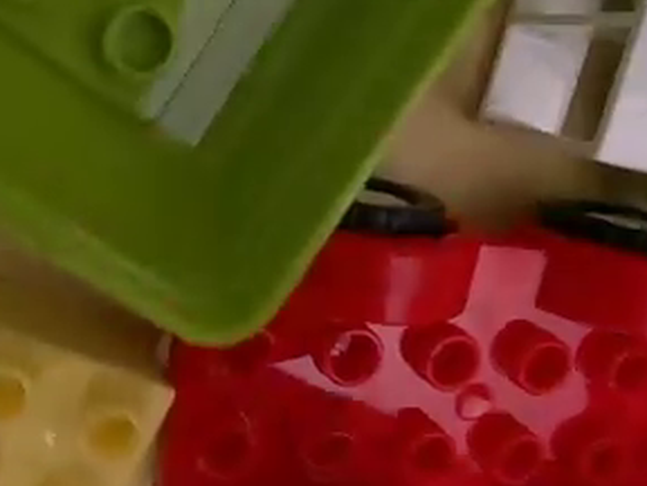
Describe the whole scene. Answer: A shiny red toy piece with round studs fills the lower right, with dark ring-shaped parts along its far edge. A green piece with a raised rim covers the upper left, and a pale yellow studded brick sits in the lower left corner. Part of a white object with square sections shows at the top right.
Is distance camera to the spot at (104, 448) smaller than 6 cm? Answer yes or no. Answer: No
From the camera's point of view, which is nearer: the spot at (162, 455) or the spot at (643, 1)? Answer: The spot at (643, 1)
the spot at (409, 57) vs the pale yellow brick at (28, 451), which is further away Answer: The pale yellow brick at (28, 451)
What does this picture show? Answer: It is a close-up of studded plastic toy pieces in red and pale yellow, with a rimmed green piece above them and part of a white object at the top right.
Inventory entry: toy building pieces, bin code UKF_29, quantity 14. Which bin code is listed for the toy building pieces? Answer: The bin code listed is UKF_29.
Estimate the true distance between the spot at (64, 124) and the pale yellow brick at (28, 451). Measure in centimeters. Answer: ~5.2 cm
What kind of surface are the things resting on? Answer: They appear to be on a plain tan or brownish surface.
